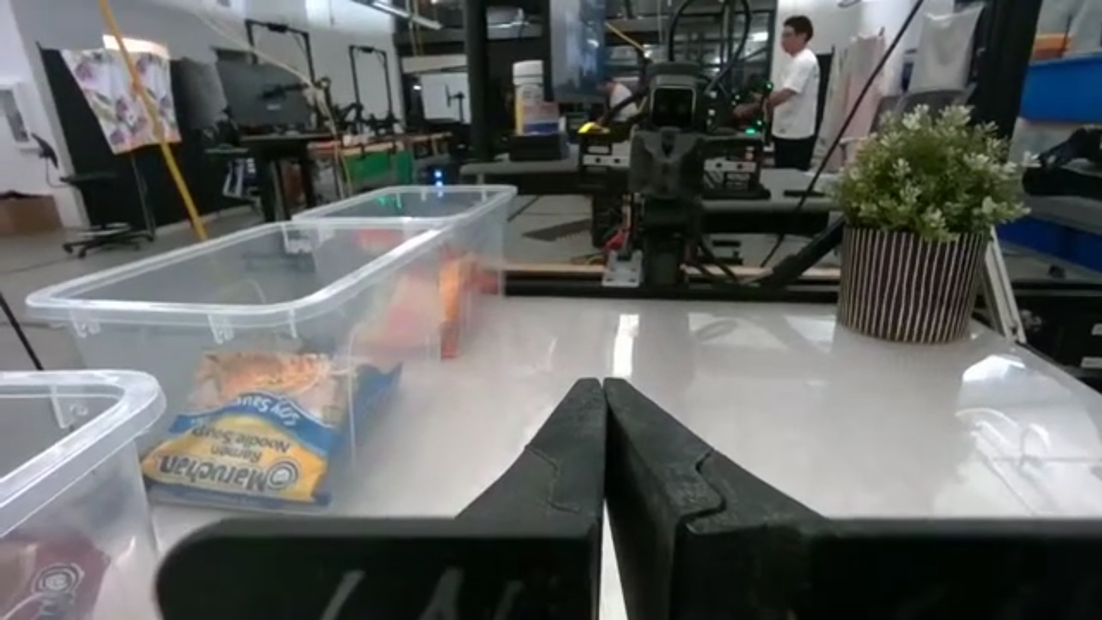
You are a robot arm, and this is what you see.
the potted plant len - 23.4 centimetres.
